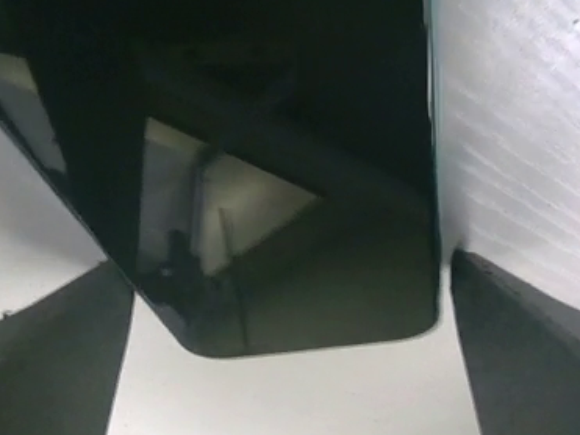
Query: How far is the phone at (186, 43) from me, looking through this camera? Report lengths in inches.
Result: 3.7 inches from the camera.
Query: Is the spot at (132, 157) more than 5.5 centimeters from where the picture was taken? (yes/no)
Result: yes
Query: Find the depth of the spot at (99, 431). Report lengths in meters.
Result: Close to 0.127 meters.
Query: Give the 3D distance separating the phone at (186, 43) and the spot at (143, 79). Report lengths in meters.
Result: My estimate is 0.011 meters.
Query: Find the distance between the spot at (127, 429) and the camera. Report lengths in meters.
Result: About 0.244 meters from the camera.
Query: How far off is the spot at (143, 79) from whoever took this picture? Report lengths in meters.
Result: Approximately 0.099 meters.
